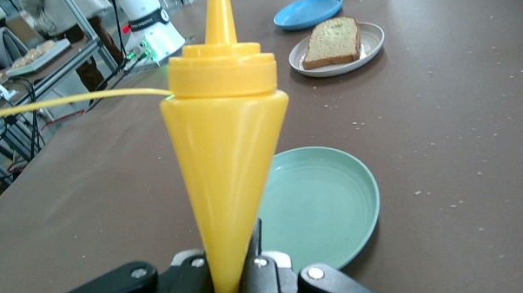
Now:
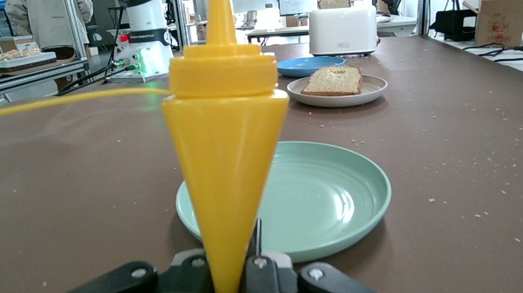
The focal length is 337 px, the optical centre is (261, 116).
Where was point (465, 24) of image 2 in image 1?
out of view
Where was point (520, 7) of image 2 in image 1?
out of view
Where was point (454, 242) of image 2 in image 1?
[432, 238]
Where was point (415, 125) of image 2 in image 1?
[411, 89]
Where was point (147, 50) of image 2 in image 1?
[151, 35]
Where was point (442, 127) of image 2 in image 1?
[436, 88]
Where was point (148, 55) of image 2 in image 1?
[153, 40]
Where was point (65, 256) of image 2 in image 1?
hidden
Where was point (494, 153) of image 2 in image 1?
[480, 119]
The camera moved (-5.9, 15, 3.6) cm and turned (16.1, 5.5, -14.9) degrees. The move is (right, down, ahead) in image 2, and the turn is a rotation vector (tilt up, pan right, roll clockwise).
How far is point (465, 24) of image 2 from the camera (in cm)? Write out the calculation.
In image 1: out of view, so can't triangulate
Estimated depth ≈ 136.6 cm
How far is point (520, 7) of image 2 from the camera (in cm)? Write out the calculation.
In image 1: out of view, so can't triangulate
Estimated depth ≈ 106.5 cm
